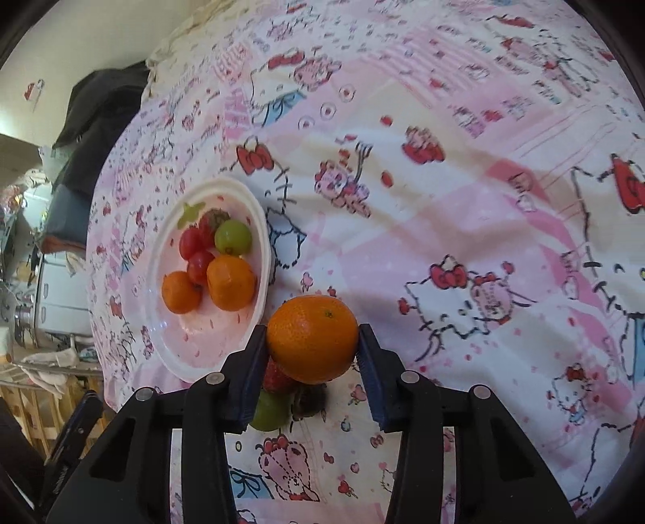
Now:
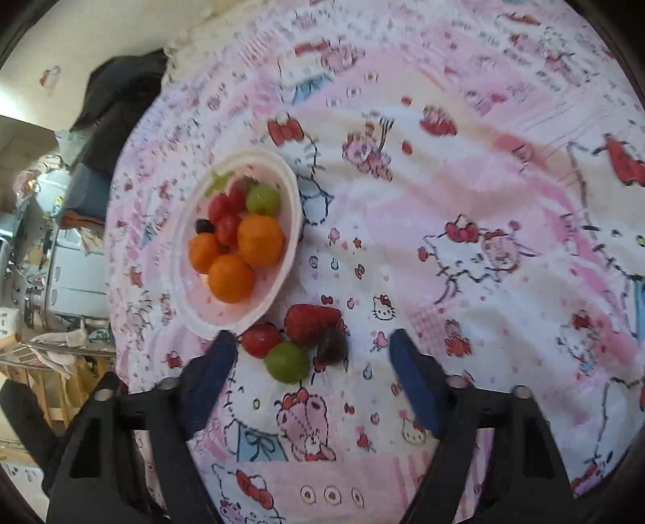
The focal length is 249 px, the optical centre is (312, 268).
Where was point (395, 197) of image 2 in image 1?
[373, 238]
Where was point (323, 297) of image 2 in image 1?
hidden
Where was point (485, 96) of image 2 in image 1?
[477, 114]
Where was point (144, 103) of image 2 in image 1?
[124, 119]
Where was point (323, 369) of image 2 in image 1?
[301, 418]
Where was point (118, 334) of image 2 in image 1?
[104, 362]
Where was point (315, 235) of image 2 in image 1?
[286, 279]
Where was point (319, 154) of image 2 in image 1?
[290, 185]
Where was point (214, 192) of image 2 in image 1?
[186, 224]
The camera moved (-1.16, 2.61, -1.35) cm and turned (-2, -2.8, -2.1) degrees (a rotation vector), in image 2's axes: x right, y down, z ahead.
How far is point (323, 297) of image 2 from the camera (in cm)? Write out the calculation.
In image 1: hidden, so can't triangulate
Depth ≈ 18.3 cm
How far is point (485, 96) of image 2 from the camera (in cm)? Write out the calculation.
In image 1: (477, 114)
Lens distortion: too large to triangulate
Depth ≈ 11.1 cm
